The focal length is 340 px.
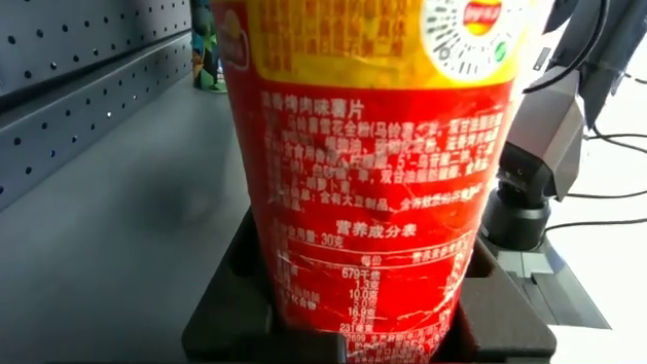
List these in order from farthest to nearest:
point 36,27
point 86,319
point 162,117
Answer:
point 162,117, point 36,27, point 86,319

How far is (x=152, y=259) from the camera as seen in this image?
22.2cm

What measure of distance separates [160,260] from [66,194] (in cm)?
10.7

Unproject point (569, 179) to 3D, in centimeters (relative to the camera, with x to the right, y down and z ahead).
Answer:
(30.1, -0.3, 41.0)

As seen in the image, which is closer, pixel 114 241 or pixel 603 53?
pixel 114 241

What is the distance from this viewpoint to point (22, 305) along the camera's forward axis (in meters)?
0.184

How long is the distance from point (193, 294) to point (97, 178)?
5.85 inches

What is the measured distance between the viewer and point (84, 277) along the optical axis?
0.204 meters

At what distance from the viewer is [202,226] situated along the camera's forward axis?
10.05 inches

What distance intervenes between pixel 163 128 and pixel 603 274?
60.5 centimetres

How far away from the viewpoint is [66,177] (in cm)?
27.3

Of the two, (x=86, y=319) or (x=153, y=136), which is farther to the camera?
(x=153, y=136)

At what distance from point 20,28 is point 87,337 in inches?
9.24

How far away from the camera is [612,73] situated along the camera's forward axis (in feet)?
1.149

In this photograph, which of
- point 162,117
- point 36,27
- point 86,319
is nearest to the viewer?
point 86,319

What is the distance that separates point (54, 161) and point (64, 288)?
13.0 centimetres

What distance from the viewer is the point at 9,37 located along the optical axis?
0.245m

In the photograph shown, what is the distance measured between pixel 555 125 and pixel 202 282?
15.67 inches

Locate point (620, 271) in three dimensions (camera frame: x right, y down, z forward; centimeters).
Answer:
(42.5, 12.9, 47.6)

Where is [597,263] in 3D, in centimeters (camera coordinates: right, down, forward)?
(39.5, 11.8, 48.1)

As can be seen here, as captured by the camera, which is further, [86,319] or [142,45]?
[142,45]

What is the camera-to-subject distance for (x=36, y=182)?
10.22 inches

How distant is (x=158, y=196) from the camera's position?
27.4cm
